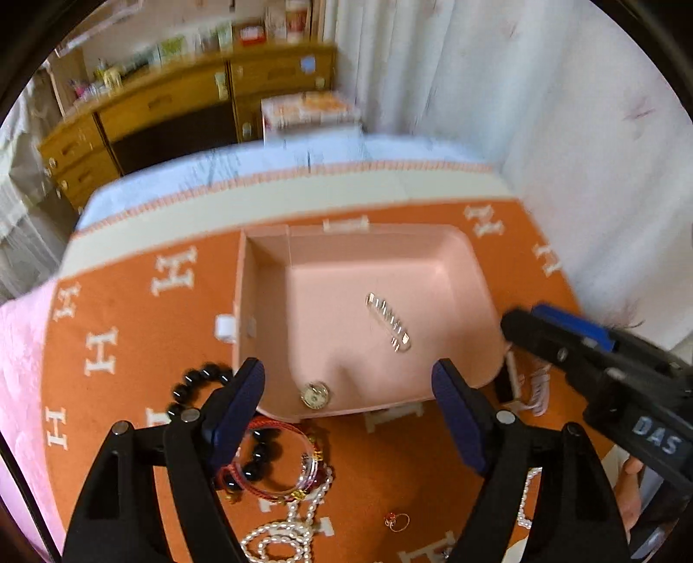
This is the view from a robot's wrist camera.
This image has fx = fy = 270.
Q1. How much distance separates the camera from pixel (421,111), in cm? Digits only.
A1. 47.0

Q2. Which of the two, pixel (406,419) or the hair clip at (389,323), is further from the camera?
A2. hair clip at (389,323)

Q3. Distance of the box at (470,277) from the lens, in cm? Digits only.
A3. 19.8

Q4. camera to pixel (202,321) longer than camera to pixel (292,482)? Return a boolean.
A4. True

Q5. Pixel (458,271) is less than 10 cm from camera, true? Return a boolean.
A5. False

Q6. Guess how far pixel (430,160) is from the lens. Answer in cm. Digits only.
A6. 33.9

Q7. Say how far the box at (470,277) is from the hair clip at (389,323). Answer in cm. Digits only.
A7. 7.6

